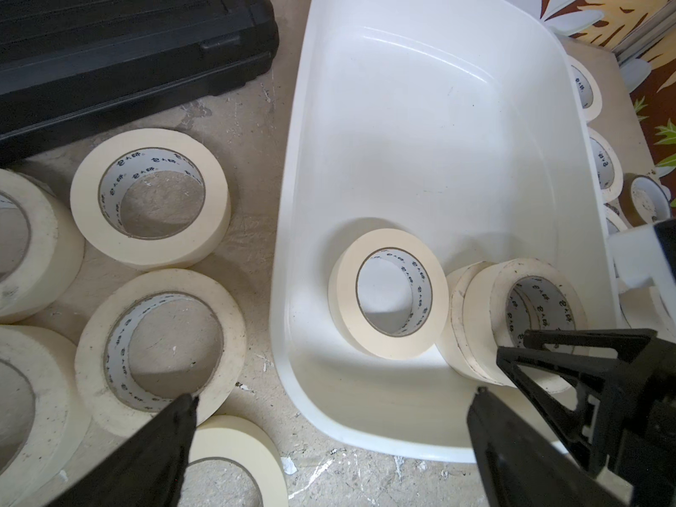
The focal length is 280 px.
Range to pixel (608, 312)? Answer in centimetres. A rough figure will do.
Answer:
Maybe 27 cm.
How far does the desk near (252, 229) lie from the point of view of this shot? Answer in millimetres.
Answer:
289 mm.
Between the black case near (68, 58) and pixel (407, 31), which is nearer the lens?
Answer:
It looks like the black case near (68, 58) is nearer.
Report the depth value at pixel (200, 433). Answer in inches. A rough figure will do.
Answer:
I'd say 8 in.
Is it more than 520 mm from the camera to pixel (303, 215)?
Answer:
Nope.
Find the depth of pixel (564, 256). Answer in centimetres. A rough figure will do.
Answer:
32 cm or so.
